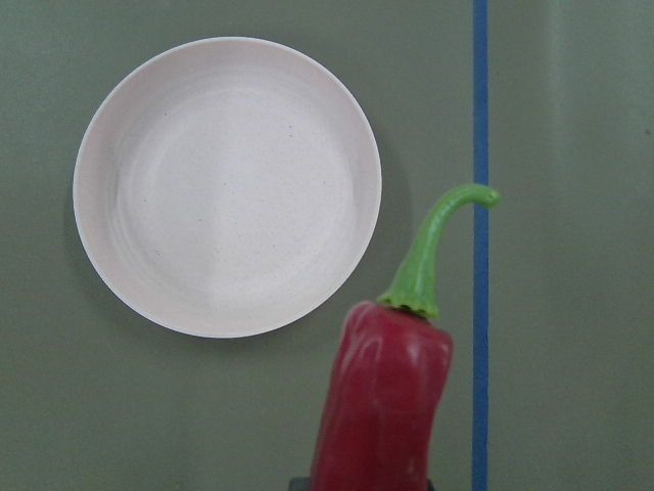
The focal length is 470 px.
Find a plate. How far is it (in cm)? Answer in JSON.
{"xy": [226, 185], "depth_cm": 33.1}
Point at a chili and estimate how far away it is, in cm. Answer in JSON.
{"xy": [382, 410], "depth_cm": 11.9}
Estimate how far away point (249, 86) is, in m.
0.34
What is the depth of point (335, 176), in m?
0.33
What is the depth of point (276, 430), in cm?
31.3
